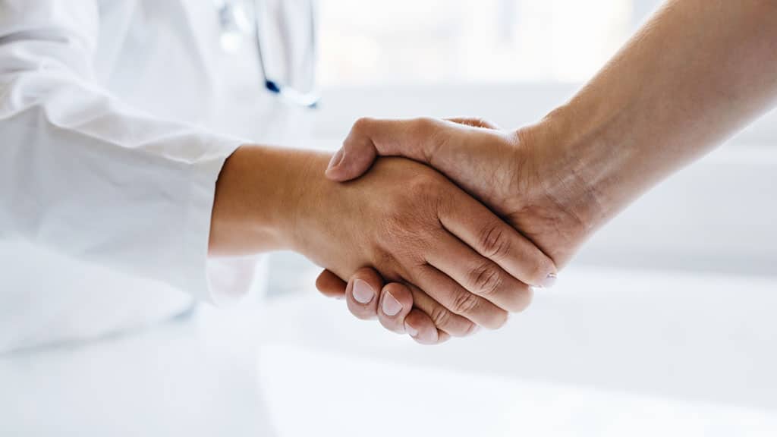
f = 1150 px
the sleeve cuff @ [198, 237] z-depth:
66 centimeters.
